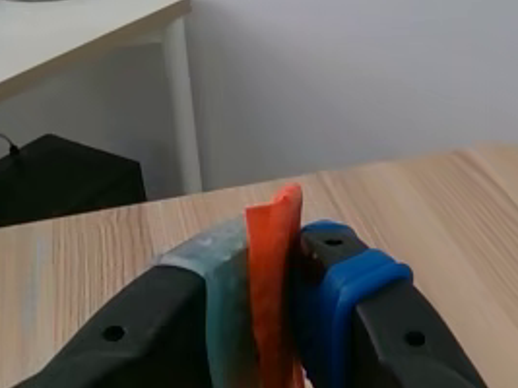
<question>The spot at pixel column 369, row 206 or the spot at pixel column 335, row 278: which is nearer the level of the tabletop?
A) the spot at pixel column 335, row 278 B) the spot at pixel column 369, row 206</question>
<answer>B) the spot at pixel column 369, row 206</answer>
